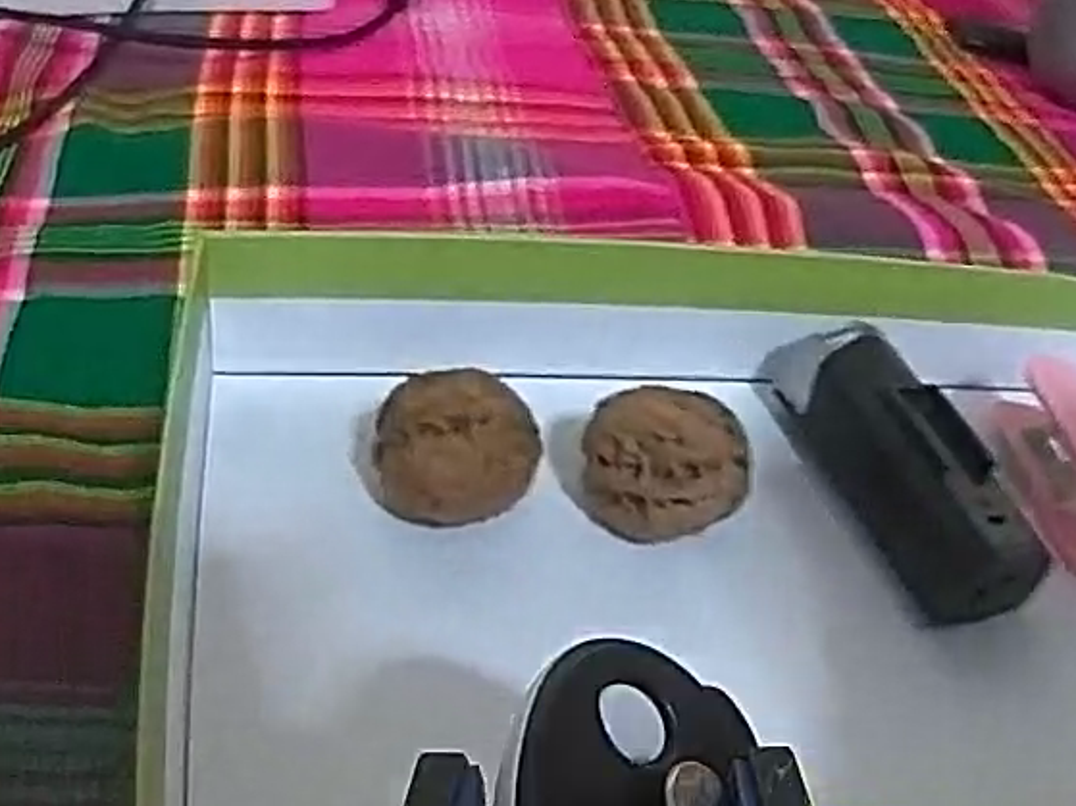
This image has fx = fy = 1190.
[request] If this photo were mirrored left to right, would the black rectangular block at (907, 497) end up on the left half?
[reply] Yes
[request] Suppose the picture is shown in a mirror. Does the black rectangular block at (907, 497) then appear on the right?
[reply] No
